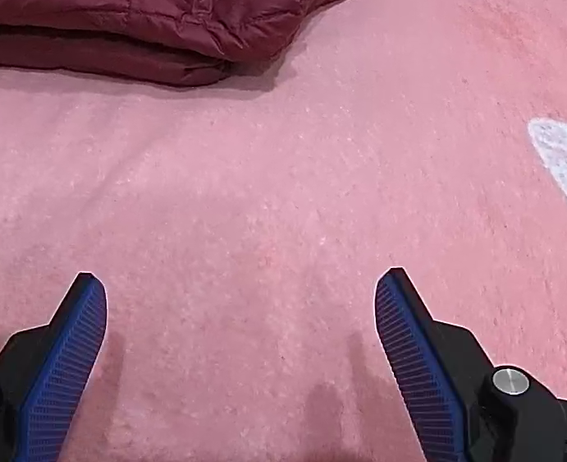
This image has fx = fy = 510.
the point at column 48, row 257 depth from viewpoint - 17.0 cm.
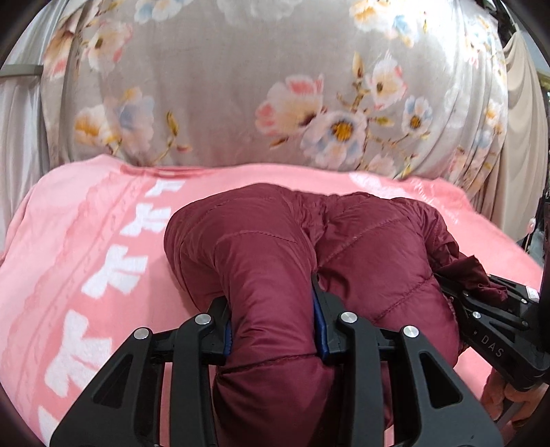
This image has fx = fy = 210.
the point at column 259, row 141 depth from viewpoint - 54.3 cm.
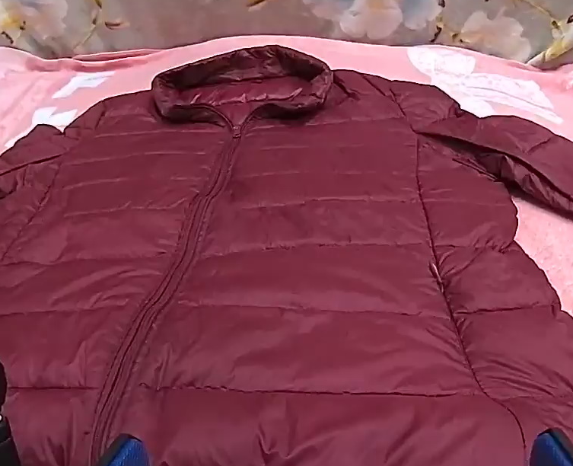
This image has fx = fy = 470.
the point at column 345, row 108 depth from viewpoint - 53.3 cm.
